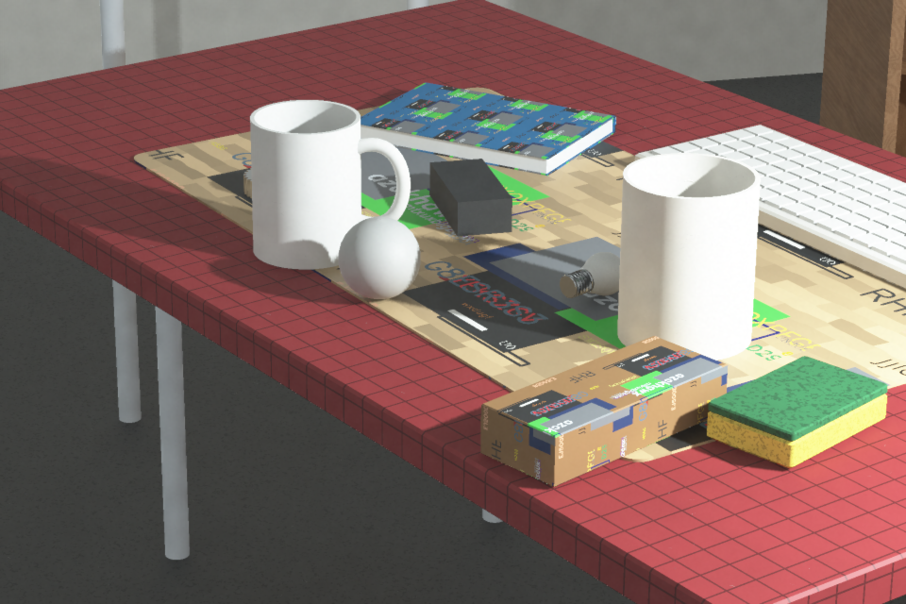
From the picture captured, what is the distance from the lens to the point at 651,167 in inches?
67.14

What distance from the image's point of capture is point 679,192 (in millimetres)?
1719

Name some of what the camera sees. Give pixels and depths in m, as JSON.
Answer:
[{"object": "box", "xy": [601, 410], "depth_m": 1.525}, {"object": "block", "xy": [470, 197], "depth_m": 1.880}]

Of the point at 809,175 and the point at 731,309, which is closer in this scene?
the point at 731,309

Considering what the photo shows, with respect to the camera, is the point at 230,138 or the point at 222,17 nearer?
the point at 230,138

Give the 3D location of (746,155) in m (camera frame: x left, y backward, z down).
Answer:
(-0.230, -2.005, -0.115)

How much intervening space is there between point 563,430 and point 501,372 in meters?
0.164

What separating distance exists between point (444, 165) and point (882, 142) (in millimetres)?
861

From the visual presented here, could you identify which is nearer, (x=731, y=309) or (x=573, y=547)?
(x=573, y=547)

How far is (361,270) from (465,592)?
3.932 feet

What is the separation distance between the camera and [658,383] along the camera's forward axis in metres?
1.561

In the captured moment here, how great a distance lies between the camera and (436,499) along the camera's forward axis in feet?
10.148

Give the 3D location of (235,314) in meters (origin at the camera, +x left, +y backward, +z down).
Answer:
(0.148, -1.746, 0.009)

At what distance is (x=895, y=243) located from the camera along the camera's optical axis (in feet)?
6.004

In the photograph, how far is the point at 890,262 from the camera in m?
1.801

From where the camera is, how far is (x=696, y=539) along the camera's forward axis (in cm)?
145.0

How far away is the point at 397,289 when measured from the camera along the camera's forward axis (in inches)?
68.86

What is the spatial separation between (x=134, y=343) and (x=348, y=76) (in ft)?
3.557
